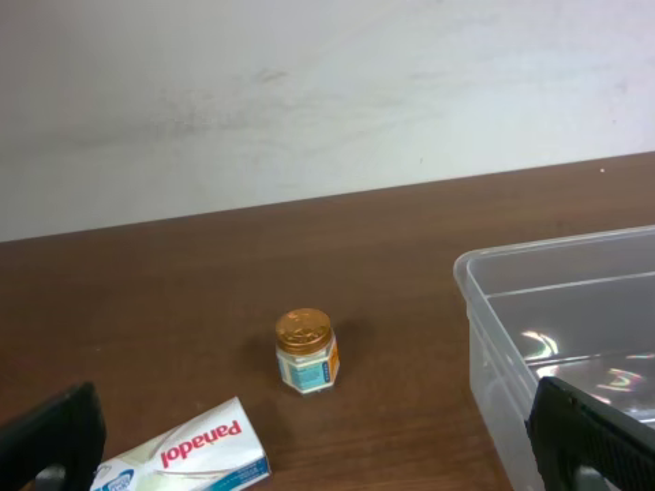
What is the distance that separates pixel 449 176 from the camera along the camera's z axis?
2.107 feet

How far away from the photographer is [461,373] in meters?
0.322

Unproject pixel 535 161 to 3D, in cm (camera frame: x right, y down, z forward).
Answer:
(29.8, -12.0, 63.8)

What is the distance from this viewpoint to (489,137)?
2.026ft

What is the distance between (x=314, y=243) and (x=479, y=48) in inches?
12.88

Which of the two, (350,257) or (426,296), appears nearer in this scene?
(426,296)

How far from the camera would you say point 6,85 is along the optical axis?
553 millimetres

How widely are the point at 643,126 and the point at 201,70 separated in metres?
0.608

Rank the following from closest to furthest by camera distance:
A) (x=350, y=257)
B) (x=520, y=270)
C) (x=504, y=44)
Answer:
(x=520, y=270) < (x=350, y=257) < (x=504, y=44)

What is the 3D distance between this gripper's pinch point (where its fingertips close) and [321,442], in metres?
0.212

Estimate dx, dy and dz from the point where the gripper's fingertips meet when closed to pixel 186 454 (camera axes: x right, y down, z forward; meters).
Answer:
(-0.080, 0.089, 0.162)

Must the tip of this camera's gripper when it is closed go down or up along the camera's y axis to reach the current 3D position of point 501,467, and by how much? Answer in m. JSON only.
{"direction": "down", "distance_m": 0.094}

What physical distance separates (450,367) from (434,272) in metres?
0.131

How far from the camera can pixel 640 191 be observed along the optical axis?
0.533 m

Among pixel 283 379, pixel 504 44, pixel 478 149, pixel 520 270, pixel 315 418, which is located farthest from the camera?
pixel 478 149

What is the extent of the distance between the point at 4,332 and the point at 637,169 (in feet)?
2.552

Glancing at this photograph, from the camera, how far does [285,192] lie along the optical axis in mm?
640

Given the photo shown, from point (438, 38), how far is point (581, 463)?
1.875 feet

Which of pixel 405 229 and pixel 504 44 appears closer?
pixel 405 229

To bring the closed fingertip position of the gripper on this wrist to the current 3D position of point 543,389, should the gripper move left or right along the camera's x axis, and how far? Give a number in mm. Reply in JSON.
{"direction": "right", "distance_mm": 47}

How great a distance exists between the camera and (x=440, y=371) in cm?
32.6

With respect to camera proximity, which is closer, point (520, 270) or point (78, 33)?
point (520, 270)

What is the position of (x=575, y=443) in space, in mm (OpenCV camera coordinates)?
(45, 36, 80)

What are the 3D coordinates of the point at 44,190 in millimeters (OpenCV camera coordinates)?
(-403, -79, 619)

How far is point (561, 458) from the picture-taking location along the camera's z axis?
0.085 m

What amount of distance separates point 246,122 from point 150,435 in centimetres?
41.3

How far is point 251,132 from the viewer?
59.8 centimetres
